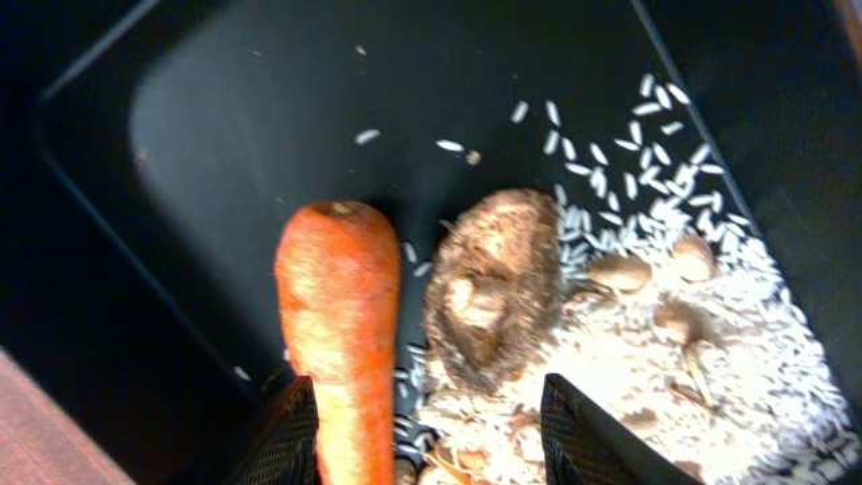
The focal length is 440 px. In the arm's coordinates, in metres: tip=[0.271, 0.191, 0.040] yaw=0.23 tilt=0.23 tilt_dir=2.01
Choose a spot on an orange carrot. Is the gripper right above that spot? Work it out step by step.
Orange carrot: at (340, 324)
Where the gripper would land: (433, 343)
Gap right in the picture ~ -0.023 m
Gap up in the picture ~ 0.012 m
Picture right, in the arm's axes = (cos(yaw), sin(yaw)) = (cos(0.23), sin(0.23)) = (0.974, 0.228)
Picture up, in the arm's axes = (-sin(yaw), cos(yaw)) = (-0.228, 0.974)
Move = gap right * picture right + gap up * picture up = -0.023 * (0.974, 0.228) + 0.012 * (-0.228, 0.974) = (-0.025, 0.006) m
New position = tip + move = (0.271, 0.191) + (-0.025, 0.006) = (0.246, 0.197) m
Length of the move = sqrt((-0.025)**2 + 0.006**2) = 0.026 m
Lined up (within 0.02 m)? 0.026 >= 0.02, so no
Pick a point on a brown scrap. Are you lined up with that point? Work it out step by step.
Brown scrap: at (492, 288)
Where the gripper would land: (433, 343)
Gap right in the picture ~ 0.015 m
Gap up in the picture ~ 0.018 m
Picture right, in the arm's axes = (cos(yaw), sin(yaw)) = (cos(0.23), sin(0.23)) = (0.974, 0.228)
Picture up, in the arm's axes = (-sin(yaw), cos(yaw)) = (-0.228, 0.974)
Move = gap right * picture right + gap up * picture up = 0.015 * (0.974, 0.228) + 0.018 * (-0.228, 0.974) = (0.011, 0.021) m
New position = tip + move = (0.271, 0.191) + (0.011, 0.021) = (0.282, 0.212) m
Length of the move = sqrt(0.011**2 + 0.021**2) = 0.024 m
Lined up (within 0.02 m)? 0.024 >= 0.02, so no
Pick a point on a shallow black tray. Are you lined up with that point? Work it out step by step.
Shallow black tray: at (204, 162)
Where the gripper would land: (433, 343)
Gap right in the picture ~ -0.072 m
Gap up in the picture ~ 0.049 m
Picture right, in the arm's axes = (cos(yaw), sin(yaw)) = (cos(0.23), sin(0.23)) = (0.974, 0.228)
Picture up, in the arm's axes = (-sin(yaw), cos(yaw)) = (-0.228, 0.974)
Move = gap right * picture right + gap up * picture up = -0.072 * (0.974, 0.228) + 0.049 * (-0.228, 0.974) = (-0.081, 0.031) m
New position = tip + move = (0.271, 0.191) + (-0.081, 0.031) = (0.190, 0.222) m
Length of the move = sqrt((-0.081)**2 + 0.031**2) = 0.087 m
Lined up (within 0.02 m)? 0.087 >= 0.02, so no
